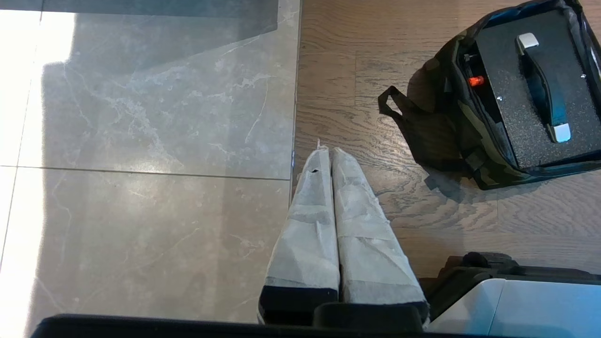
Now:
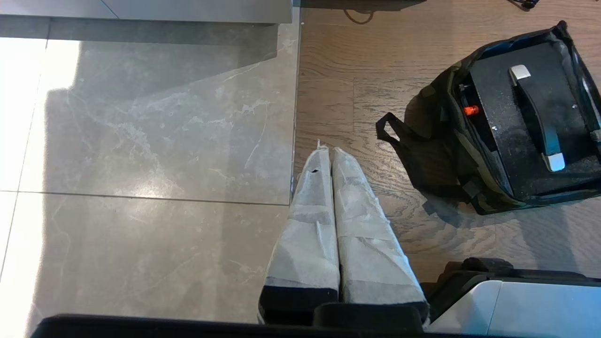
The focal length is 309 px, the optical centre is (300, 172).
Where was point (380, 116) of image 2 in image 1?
[382, 90]
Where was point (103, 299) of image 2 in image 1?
[105, 273]
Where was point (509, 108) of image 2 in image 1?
[515, 78]
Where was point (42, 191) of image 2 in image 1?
[41, 166]
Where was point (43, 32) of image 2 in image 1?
[37, 4]
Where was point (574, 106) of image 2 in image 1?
[582, 76]
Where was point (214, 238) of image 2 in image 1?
[214, 213]
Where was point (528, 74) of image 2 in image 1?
[536, 42]
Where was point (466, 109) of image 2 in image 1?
[470, 79]
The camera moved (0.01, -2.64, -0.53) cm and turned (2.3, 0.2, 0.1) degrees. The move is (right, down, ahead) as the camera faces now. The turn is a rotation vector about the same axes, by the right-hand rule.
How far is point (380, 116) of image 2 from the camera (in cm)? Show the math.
Match in image 1: (382, 90)
Lens distortion: small
With the camera's turn undone = (382, 90) rotated by (-2.3, -0.2, -0.1) degrees = (380, 103)
Shift in y = 103 - 116 = -13 px
Pixels from centre = 103 - 172 = -69 px
Depth = (focal length * move down - pixels from centre * move ahead) / shift = (309 * (-2.64) - (-69) * (-0.53)) / (-13) = (-815.76 - 36.57) / (-13) = -852.33 / (-13) = 65.6 cm
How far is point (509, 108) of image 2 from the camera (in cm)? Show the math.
Match in image 1: (515, 78)
Lens distortion: small
With the camera's turn undone = (515, 78) rotated by (-2.3, -0.2, -0.1) degrees = (511, 91)
Shift in y = 91 - 108 = -17 px
Pixels from centre = 91 - 172 = -81 px
Depth = (focal length * move down - pixels from centre * move ahead) / shift = (309 * (-2.64) - (-81) * (-0.53)) / (-17) = (-815.76 - 42.93) / (-17) = -858.69 / (-17) = 50.5 cm
